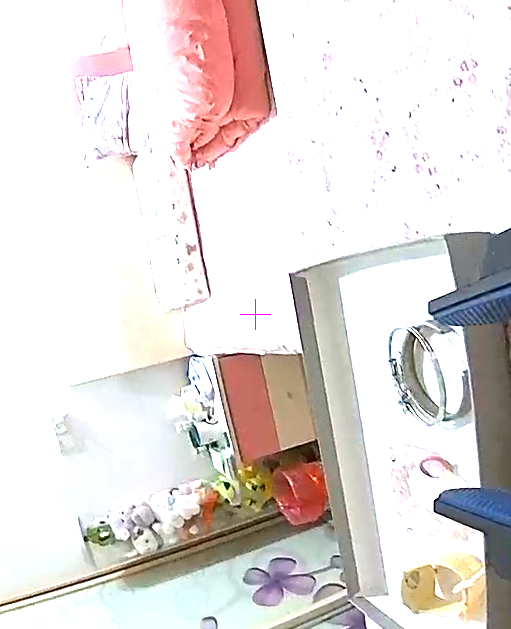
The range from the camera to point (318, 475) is 6.6 feet.
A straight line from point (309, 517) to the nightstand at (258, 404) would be 1.7 feet long.
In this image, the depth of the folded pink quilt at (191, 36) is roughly 3.5 feet.
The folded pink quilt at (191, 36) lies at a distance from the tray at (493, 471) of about 3.7 feet.
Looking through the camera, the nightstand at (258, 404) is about 6.7 feet away.
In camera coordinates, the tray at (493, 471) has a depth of 0.8 feet.
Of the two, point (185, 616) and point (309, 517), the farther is point (309, 517).
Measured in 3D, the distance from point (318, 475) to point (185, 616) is 2.6 feet.
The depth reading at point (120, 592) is 6.4 feet.
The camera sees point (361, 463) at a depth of 1.4 feet.
